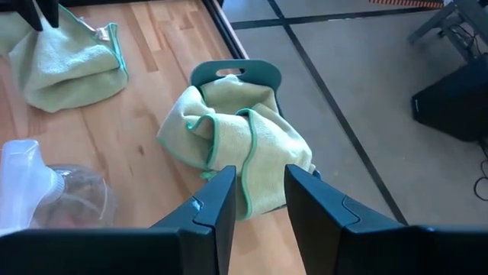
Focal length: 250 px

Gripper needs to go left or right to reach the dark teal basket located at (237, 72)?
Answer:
My answer: left.
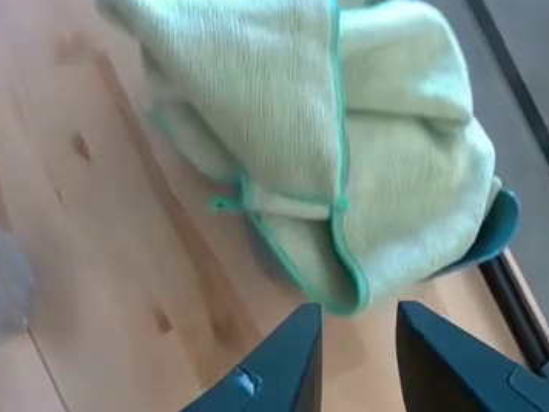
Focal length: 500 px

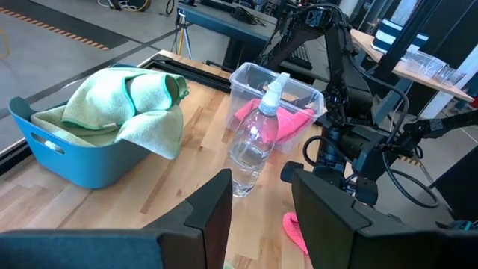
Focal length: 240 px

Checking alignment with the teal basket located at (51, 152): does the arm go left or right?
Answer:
From what I can see, left.
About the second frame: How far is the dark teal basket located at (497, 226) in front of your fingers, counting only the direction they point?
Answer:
9.4 in in the pointing direction.
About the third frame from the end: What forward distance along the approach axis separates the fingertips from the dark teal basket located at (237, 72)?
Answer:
Approx. 17.0 in.
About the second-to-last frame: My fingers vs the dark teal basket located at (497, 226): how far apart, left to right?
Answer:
4.4 in right, more or less.
